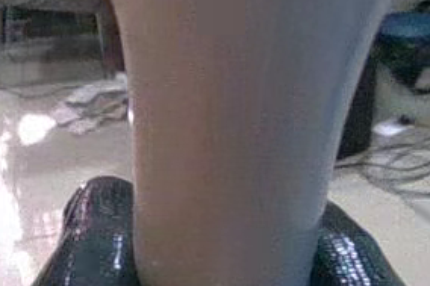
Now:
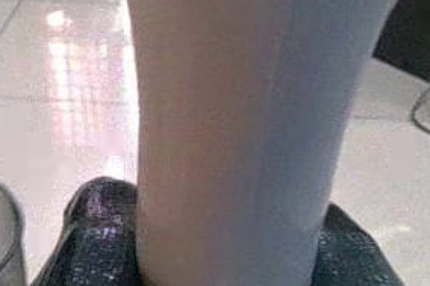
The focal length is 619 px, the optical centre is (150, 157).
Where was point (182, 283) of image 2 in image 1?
on the gripper
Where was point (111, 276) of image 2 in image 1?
on the gripper
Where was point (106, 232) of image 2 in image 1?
on the gripper
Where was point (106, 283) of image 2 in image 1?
on the gripper
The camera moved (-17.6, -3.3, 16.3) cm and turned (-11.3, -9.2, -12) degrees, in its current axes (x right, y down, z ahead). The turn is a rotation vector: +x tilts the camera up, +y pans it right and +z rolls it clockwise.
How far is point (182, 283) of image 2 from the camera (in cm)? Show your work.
In image 1: it moves with the camera, so can't triangulate
Estimated depth ≈ 6.3 cm
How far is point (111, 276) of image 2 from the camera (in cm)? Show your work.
In image 1: it moves with the camera, so can't triangulate
Estimated depth ≈ 6.5 cm
